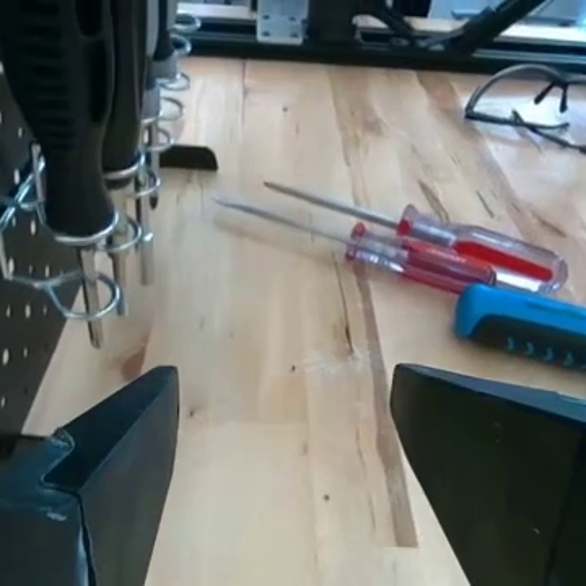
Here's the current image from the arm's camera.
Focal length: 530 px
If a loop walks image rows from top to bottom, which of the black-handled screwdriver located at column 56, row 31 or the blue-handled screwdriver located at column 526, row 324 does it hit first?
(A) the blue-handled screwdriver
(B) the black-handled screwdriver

(B) the black-handled screwdriver

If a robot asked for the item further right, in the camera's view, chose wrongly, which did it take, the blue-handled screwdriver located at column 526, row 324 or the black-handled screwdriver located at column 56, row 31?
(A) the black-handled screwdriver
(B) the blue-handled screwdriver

(A) the black-handled screwdriver

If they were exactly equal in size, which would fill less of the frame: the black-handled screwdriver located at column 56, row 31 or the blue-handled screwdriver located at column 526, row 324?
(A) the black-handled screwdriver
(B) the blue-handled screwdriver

(B) the blue-handled screwdriver

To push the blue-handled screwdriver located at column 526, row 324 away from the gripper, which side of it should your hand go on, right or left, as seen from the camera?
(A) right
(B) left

(B) left

